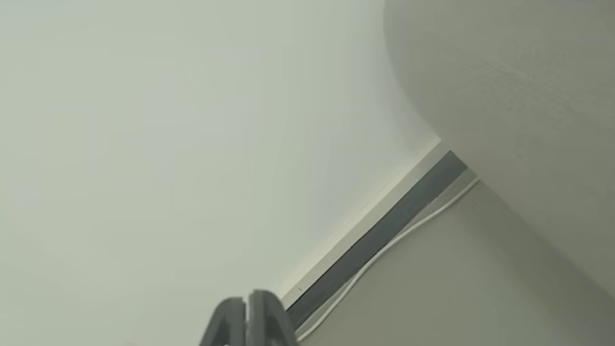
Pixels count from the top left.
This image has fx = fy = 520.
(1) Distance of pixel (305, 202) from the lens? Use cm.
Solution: 75.6 cm.
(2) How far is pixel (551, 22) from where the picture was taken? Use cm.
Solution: 28.5 cm.
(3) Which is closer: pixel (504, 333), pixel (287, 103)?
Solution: Pixel (504, 333).
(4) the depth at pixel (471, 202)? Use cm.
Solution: 74.7 cm.
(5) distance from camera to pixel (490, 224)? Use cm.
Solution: 70.0 cm.
